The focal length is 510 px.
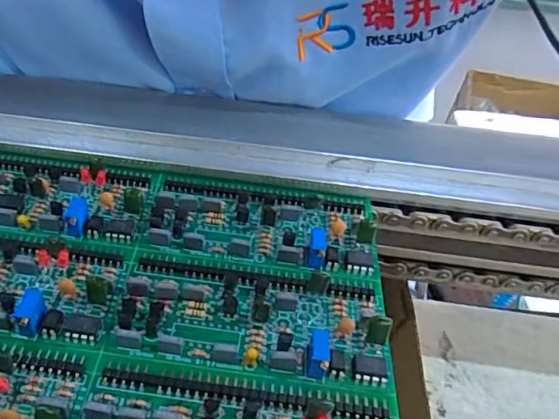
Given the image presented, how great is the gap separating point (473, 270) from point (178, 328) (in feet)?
0.45

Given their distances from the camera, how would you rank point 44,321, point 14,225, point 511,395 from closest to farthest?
point 44,321 → point 14,225 → point 511,395

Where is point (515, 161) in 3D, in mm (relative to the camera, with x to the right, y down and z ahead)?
(102, -21, 237)

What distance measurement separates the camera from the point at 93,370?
136mm

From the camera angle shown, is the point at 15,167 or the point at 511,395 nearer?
the point at 15,167

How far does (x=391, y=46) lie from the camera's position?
197 mm

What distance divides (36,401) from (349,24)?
16.5 centimetres

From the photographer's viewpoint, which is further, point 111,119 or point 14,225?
point 111,119

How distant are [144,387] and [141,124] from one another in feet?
0.39

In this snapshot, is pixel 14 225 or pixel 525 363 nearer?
pixel 14 225

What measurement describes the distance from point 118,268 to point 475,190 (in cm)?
14.2

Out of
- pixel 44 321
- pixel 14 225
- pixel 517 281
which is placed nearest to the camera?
pixel 44 321

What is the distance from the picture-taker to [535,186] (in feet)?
0.70

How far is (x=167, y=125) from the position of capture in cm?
21.0

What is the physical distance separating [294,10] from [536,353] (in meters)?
0.23

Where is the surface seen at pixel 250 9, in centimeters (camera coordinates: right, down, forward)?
(-1.2, -7.4, 18.6)

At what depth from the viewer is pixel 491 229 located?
0.21 m

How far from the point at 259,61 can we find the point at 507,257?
13.5 cm

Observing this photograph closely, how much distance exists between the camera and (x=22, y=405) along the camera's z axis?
12.6cm

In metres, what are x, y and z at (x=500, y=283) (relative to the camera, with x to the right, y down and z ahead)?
(0.093, 0.031, 0.231)

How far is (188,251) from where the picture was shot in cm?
17.3

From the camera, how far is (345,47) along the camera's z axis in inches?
7.92

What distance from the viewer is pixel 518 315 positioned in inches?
12.24
